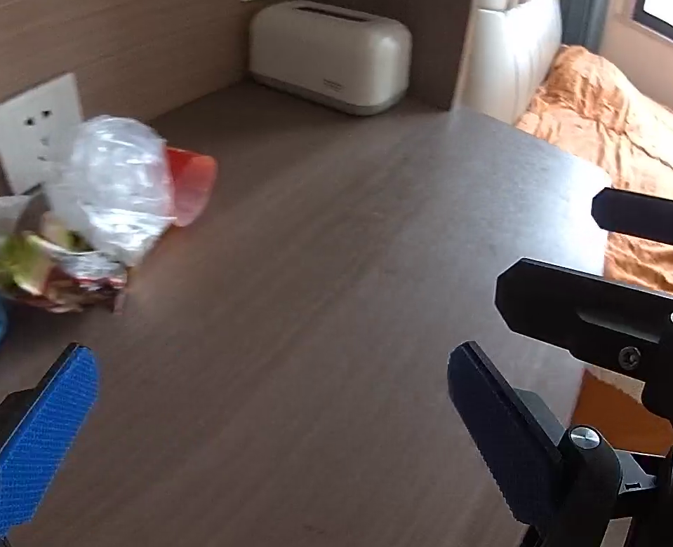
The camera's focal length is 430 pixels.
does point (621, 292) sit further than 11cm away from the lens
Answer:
no
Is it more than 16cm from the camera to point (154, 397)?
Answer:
yes
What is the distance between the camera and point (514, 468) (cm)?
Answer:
~7.8cm
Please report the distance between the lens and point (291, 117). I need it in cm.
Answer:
~41.6cm
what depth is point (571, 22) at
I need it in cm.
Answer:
~169.0cm
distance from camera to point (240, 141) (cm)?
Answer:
~37.4cm
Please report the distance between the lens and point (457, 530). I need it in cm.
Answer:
~17.2cm
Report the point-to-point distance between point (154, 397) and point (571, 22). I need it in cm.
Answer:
~238.2cm
